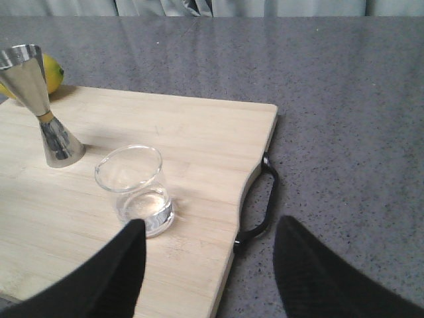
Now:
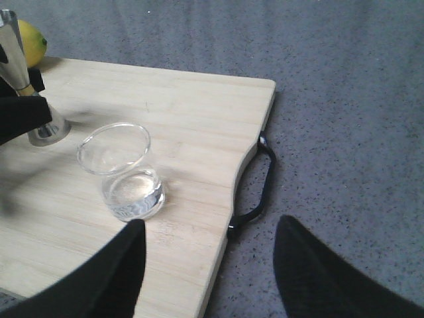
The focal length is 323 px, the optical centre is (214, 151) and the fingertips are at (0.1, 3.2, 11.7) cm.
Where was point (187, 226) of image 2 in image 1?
[196, 241]
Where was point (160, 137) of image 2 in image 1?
[170, 158]
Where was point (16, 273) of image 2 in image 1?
[35, 286]
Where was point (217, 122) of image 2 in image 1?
[223, 144]
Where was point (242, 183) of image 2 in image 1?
[247, 201]
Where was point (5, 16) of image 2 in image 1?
[31, 51]
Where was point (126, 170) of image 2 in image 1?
[139, 189]
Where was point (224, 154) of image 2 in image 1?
[230, 173]
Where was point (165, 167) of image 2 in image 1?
[174, 187]
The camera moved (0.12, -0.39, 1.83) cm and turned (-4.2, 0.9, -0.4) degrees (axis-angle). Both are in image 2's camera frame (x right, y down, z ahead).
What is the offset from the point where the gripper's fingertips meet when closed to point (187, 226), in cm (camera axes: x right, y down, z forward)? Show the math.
Match in image 1: (196, 241)
Lens distortion: small
Without the rotation = (196, 241) rotated by (4.2, -0.9, 0.4) degrees = (191, 216)
Shift in y = 216 - 226 = -10 px
Pixels from centre = 216 - 151 = 65 px
Depth = (focal length × move down - pixels from centre × move ahead) / shift = (323 × (-0.39) - 65 × 1.83) / (-10) = (-125.97 - 118.95) / (-10) = -244.92 / (-10) = 24.5 cm
Right of the camera = (x - centre x) × depth / focal length = (187 - 214) × 24.5 / 323 = -2.0 cm
Down from the camera = (y - centre y) × depth / focal length = (226 - 151) × 24.5 / 323 = 5.7 cm
From the fingertips = (right, down, depth) - fingertips = (-2.0, 5.7, 24.5) - (0.1, 3.2, 11.7) = (-2.1, 2.5, 12.8) cm
Between the fingers? no
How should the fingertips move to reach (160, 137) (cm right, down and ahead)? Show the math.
Match in image 1: (170, 158)
Lens distortion: small
Without the rotation = (170, 158) rotated by (4.2, -0.9, 0.4) degrees = (165, 134)
Shift in x = 165 - 160 = 5 px, too small to triangulate
Depth ≈ 31.0 cm
Right of the camera = (x - centre x) × depth / focal length = (160 - 214) × 31.0 / 323 = -5.2 cm
Down from the camera = (y - centre y) × depth / focal length = (137 - 151) × 31.0 / 323 = -1.3 cm
From the fingertips = (right, down, depth) - fingertips = (-5.2, -1.3, 31.0) - (0.1, 3.2, 11.7) = (-5.3, -4.5, 19.3) cm
Between the fingers? no
